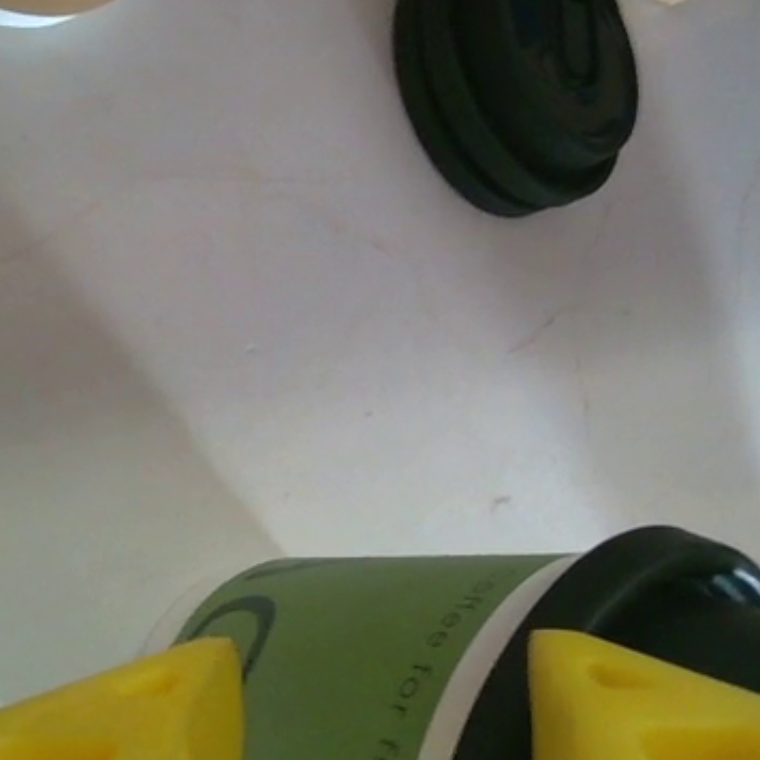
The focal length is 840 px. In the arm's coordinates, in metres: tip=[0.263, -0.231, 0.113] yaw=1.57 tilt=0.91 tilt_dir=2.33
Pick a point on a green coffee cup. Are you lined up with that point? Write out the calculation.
Green coffee cup: pixel (353, 733)
Where the gripper would land if lowered straight down: (42, 593)
Offset right in the image ~ 0.017 m
Offset up in the image ~ -0.015 m
Image right, in the arm's axes = (cos(yaw), sin(yaw)) = (cos(1.57), sin(1.57)) = (0.001, 1.000)
Image up, in the arm's axes = (-sin(yaw), cos(yaw)) = (-1.000, 0.001)
Move = offset right * image right + offset up * image up = 0.017 * (0.001, 1.000) + (-0.015) * (-1.000, 0.001) = (0.015, 0.017) m
Target = tip + move = (0.263, -0.231) + (0.015, 0.017) = (0.278, -0.214) m
Distance to move = sqrt(0.015**2 + 0.017**2) = 0.023 m
Lined up (within 0.02 m)? 0.023 >= 0.02, so no
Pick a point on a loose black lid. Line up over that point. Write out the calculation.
Loose black lid: pixel (517, 60)
Where the gripper would land if lowered straight down: (42, 593)
Offset right in the image ~ 0.112 m
Offset up in the image ~ 0.135 m
Image right, in the arm's axes = (cos(yaw), sin(yaw)) = (cos(1.57), sin(1.57)) = (0.001, 1.000)
Image up, in the arm's axes = (-sin(yaw), cos(yaw)) = (-1.000, 0.001)
Move = offset right * image right + offset up * image up = 0.112 * (0.001, 1.000) + 0.135 * (-1.000, 0.001) = (-0.135, 0.112) m
Target = tip + move = (0.263, -0.231) + (-0.135, 0.112) = (0.128, -0.119) m
Distance to move = sqrt((-0.135)**2 + 0.112**2) = 0.175 m
Lined up before moving (within 0.02 m)? 0.175 >= 0.02, so no
